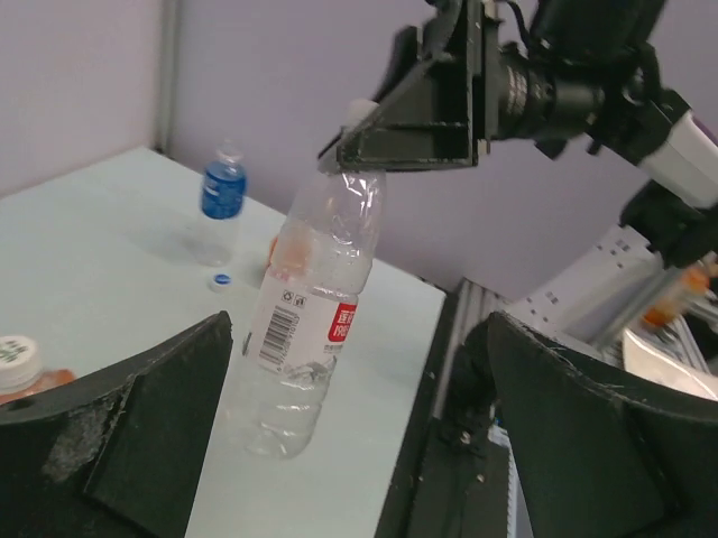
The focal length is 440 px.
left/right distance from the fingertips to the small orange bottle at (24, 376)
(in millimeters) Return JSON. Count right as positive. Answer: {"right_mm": -208}
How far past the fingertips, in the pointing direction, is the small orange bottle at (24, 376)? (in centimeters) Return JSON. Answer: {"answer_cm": 4.1}
